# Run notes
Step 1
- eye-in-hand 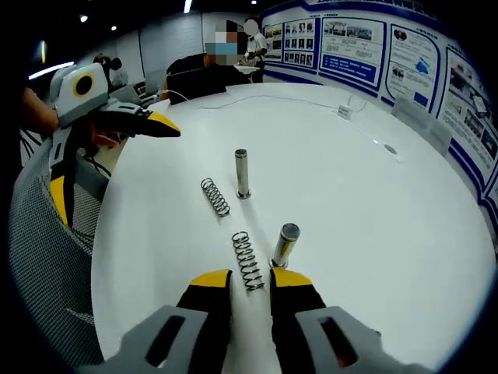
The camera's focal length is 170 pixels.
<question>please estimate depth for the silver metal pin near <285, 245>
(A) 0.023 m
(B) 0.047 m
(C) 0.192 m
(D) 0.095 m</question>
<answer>(D)</answer>
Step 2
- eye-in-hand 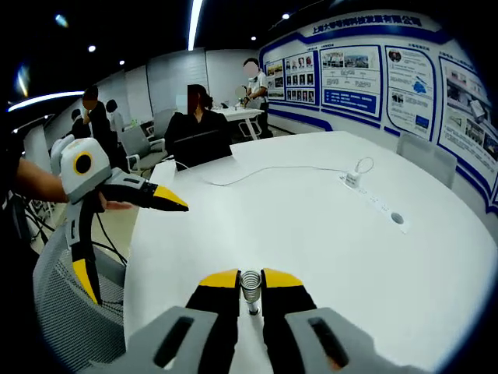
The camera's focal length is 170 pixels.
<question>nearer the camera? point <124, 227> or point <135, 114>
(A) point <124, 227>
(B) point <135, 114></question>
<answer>(A)</answer>
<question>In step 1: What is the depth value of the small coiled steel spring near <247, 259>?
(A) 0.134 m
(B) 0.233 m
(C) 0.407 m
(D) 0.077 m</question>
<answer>(A)</answer>
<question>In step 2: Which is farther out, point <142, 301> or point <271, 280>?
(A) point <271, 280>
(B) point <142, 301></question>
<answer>(B)</answer>
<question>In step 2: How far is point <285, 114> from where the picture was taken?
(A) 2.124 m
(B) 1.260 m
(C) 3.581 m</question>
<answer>(C)</answer>
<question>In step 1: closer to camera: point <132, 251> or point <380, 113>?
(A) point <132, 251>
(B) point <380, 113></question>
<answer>(A)</answer>
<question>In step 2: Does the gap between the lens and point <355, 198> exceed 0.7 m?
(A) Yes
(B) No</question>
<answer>(B)</answer>
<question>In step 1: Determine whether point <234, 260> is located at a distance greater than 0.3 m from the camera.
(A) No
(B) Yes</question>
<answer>(A)</answer>
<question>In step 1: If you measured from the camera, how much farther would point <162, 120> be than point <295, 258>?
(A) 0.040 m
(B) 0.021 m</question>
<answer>(B)</answer>
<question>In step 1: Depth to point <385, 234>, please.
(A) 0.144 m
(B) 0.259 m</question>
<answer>(A)</answer>
